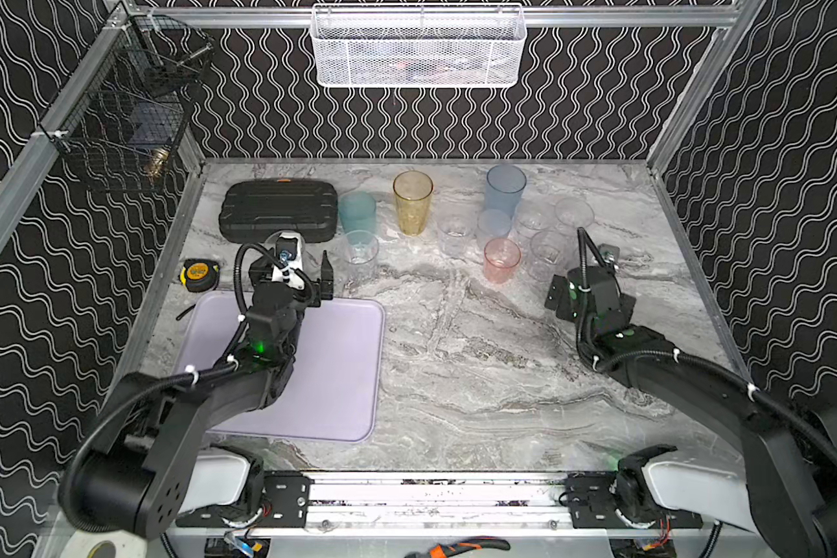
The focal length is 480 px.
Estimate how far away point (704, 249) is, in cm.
108.3
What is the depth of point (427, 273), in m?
1.024
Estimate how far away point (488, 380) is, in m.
0.884
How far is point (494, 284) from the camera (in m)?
1.007
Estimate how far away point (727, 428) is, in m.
0.492
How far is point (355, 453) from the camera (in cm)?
80.6
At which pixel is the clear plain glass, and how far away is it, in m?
(457, 226), 1.075 m
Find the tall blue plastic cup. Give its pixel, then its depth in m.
(505, 183), 0.994 m
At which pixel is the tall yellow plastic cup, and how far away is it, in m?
(412, 192), 0.996 m
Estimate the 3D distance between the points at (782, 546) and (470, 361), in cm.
51.4
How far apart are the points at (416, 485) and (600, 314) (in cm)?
40.5
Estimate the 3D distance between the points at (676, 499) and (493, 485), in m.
0.276
